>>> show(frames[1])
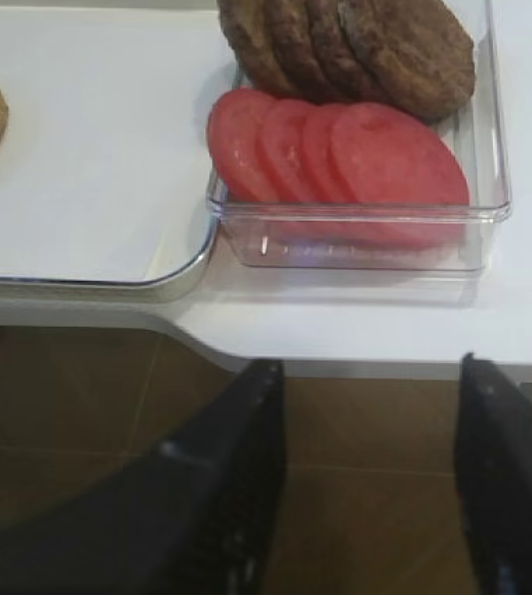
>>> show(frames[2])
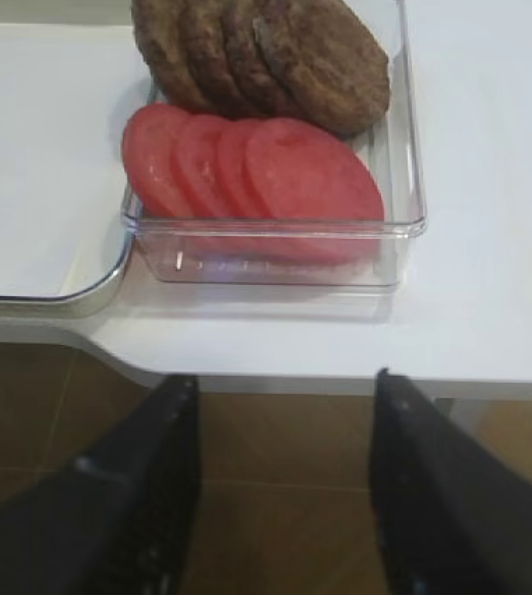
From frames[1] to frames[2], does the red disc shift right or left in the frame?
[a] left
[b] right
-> a
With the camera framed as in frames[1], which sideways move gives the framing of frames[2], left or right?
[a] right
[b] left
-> a
